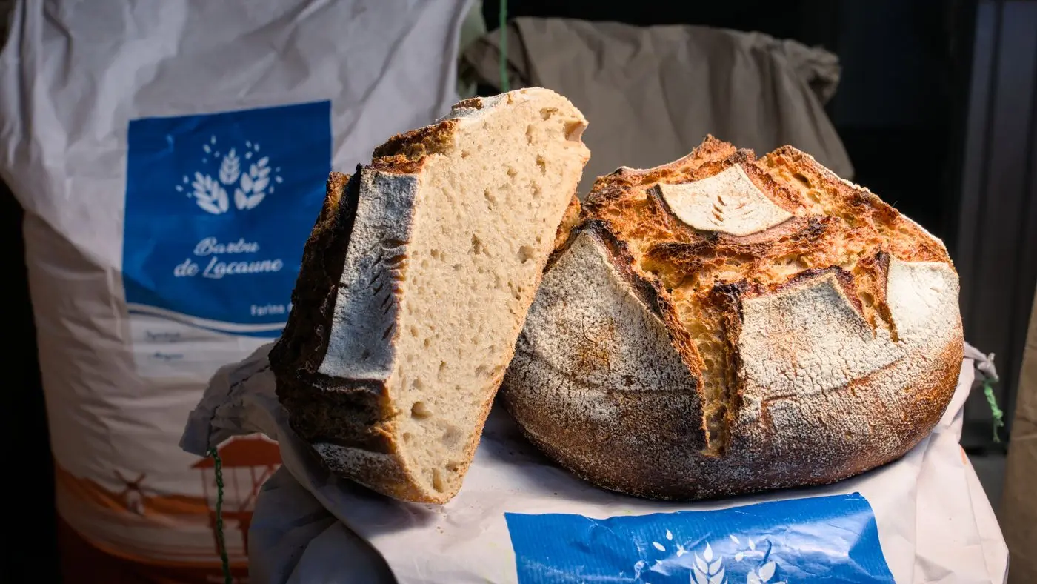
Input: The green string tie @ (993, 409) from the round sourdough loaf @ (736, 330), distance (mm)? Number only.
Output: 259
Input: farther from camera: the green string tie @ (993, 409) or the round sourdough loaf @ (736, 330)?
Output: green string tie
Input: Which is closer to where the photo was taken from, the point at (33, 110) or the point at (0, 372)?
Output: point at (33, 110)
Input: What's the camera's distance to the point at (230, 33) (mm)? Number only.
Output: 997
Input: How distant is the point at (230, 33) from the point at (0, 372) (mm)? Number only.
Output: 437
Input: Depth to the point at (258, 227), please. [mm] Number only.
Output: 986
